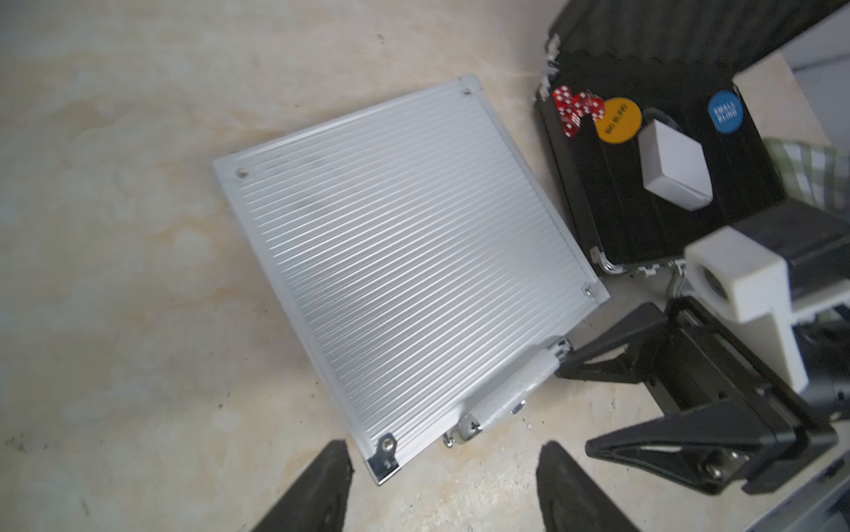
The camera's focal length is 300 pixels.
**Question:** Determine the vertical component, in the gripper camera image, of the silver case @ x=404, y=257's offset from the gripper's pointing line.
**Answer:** up: 14 millimeters

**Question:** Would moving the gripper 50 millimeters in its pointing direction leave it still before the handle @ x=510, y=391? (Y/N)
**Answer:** Y

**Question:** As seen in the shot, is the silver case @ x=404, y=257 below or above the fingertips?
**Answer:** above

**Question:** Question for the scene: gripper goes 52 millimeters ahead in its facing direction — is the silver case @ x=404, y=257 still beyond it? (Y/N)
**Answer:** Y

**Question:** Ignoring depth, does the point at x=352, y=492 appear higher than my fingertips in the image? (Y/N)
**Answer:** N

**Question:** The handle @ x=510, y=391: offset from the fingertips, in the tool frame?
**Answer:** right: 46 millimeters, then down: 49 millimeters, then forward: 71 millimeters

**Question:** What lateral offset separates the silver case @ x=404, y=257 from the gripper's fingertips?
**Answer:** left: 20 millimeters

